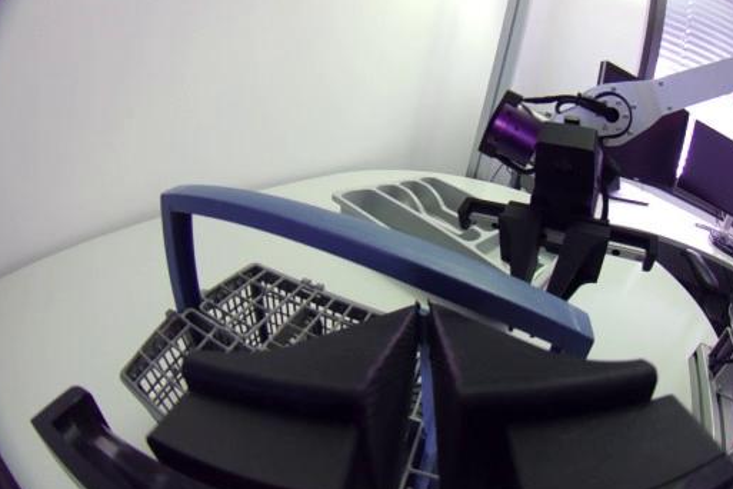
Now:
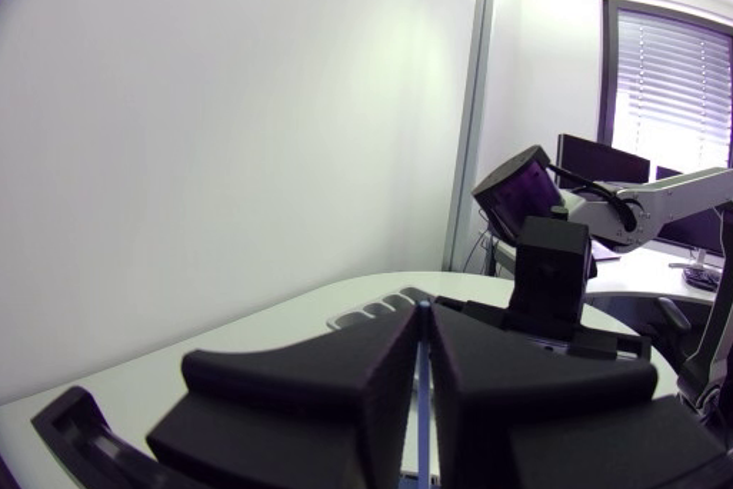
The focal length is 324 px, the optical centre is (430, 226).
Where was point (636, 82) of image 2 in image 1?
[681, 39]
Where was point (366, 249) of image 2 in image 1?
[388, 143]
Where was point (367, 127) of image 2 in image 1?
[403, 15]
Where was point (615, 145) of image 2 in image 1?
hidden
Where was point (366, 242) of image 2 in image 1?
[389, 135]
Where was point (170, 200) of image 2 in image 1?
[180, 54]
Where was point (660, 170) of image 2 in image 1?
[699, 126]
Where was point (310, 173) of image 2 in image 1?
[337, 48]
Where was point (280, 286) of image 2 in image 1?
[289, 165]
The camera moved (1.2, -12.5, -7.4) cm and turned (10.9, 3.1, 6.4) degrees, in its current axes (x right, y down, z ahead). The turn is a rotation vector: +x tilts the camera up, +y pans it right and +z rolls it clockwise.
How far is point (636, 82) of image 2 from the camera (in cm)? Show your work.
Match in image 1: (681, 39)
Lens distortion: too large to triangulate
Estimated depth: about 192.7 cm
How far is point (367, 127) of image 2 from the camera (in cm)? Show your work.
Match in image 1: (403, 15)
Lens distortion: too large to triangulate
Estimated depth: about 93.5 cm
